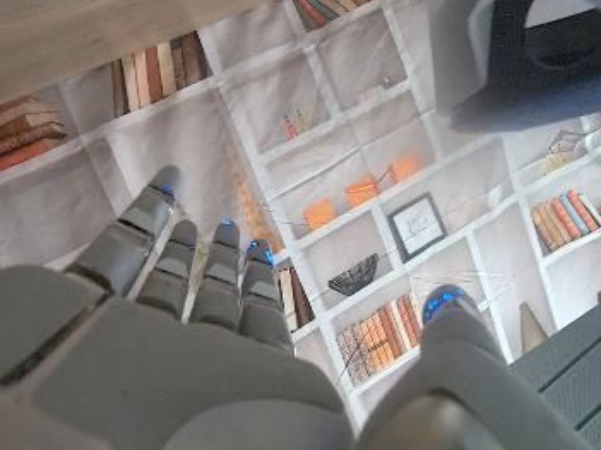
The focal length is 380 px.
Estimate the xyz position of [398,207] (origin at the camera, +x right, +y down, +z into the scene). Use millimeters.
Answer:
(185, -30, 784)

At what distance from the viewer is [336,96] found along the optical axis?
73.7 cm

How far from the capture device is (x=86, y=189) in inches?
23.05

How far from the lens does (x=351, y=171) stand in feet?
2.460

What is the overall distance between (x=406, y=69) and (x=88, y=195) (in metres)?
0.624

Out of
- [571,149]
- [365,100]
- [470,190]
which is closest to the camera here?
[365,100]

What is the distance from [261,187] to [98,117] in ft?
0.962

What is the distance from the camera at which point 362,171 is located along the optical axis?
757mm

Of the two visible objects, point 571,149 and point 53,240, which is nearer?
point 53,240

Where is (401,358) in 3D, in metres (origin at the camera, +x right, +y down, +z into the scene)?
(0.197, 0.249, 0.800)

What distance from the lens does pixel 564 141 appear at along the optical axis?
0.912m

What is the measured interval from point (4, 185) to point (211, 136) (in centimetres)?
33.7

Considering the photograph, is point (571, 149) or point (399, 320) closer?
point (399, 320)

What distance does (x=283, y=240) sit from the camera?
0.708m

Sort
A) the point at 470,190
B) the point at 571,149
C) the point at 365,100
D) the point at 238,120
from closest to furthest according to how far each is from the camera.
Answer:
the point at 238,120 → the point at 365,100 → the point at 470,190 → the point at 571,149

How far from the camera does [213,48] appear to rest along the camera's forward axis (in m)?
0.659

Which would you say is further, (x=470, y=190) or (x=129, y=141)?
(x=470, y=190)

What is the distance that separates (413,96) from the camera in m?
0.784

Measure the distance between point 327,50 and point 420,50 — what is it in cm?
18.8

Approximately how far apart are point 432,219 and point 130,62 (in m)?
0.625

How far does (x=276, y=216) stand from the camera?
70.3cm

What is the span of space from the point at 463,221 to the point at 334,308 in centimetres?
31.8

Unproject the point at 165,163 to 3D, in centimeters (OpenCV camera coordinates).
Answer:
(-23.3, -9.8, 63.2)
